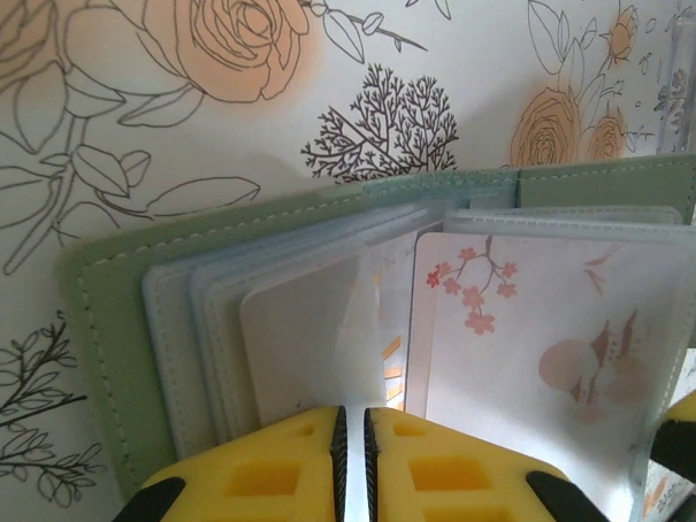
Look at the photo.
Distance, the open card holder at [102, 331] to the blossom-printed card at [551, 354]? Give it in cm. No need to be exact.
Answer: around 9 centimetres
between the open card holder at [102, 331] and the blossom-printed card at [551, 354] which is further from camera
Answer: the blossom-printed card
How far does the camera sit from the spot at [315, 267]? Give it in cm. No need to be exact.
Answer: around 8 centimetres
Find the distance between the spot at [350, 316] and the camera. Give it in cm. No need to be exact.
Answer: around 9 centimetres
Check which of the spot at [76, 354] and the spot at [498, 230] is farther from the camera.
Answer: the spot at [498, 230]
